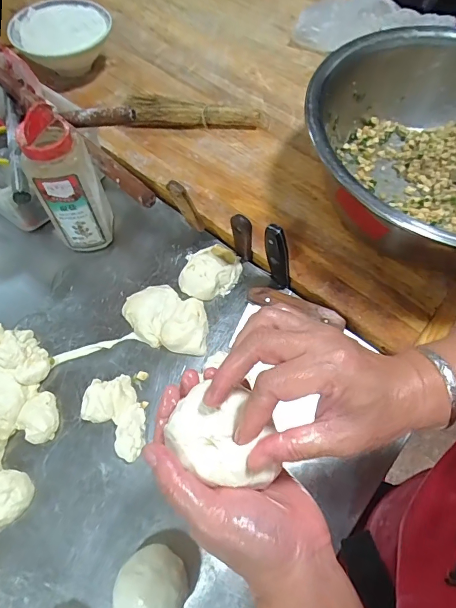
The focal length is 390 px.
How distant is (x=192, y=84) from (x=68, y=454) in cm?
77.4

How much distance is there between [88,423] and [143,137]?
21.74 inches

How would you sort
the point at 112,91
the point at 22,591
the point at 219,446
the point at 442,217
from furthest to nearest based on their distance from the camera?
the point at 112,91, the point at 442,217, the point at 22,591, the point at 219,446

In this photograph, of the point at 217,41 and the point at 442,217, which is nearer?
the point at 442,217

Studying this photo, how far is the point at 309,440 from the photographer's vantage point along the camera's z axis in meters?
0.243

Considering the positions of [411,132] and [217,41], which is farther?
[217,41]

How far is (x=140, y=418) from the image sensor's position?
1.718ft

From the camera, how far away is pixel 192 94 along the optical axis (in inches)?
33.53

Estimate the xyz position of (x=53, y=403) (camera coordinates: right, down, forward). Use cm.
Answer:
(-23.6, 13.5, 53.2)

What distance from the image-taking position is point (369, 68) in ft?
2.294

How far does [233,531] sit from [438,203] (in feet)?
2.076

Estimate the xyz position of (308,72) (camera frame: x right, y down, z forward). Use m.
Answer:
(0.188, -0.540, 0.919)

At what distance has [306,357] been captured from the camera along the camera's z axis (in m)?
0.238

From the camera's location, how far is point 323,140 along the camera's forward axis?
54.1 centimetres

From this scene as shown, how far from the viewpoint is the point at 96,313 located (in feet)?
1.994

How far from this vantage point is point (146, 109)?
77.0cm

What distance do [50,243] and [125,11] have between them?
745 millimetres

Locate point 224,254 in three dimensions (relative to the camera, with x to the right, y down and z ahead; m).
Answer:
(-0.006, -0.081, 0.647)

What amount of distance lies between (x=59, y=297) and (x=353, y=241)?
48.4cm

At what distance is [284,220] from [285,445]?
49.8 centimetres

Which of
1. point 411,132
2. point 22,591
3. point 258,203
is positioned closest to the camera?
point 22,591

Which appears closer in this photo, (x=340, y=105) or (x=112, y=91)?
(x=340, y=105)

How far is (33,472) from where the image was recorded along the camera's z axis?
508 millimetres
